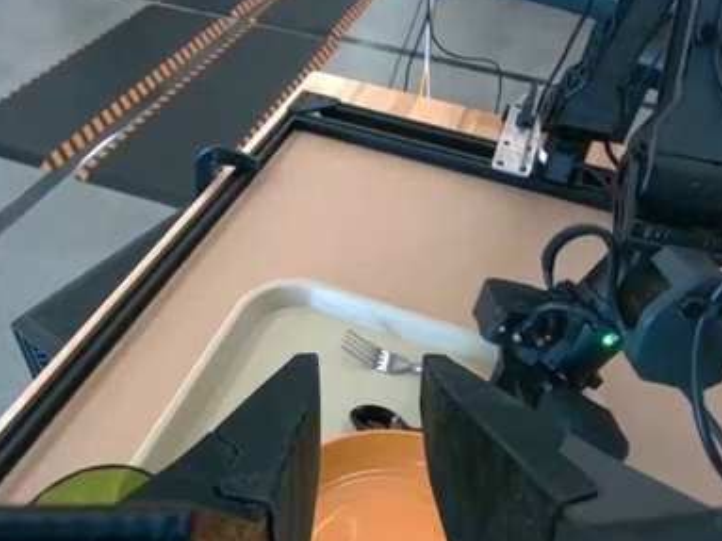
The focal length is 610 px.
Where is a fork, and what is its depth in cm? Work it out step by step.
Location: (383, 360)
Edge pixels: (342, 339), (408, 372)
Size in pixels = sqrt((408 - 342)^2 + (372 - 339)^2) = 74 px
Actual size ≈ 7.2 cm
Depth = focal length * actual size / size in pixels = 610 * 7.2 / 74 = 59.4 cm
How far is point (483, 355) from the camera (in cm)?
58.9
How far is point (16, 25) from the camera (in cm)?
336.9
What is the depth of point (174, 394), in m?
0.57
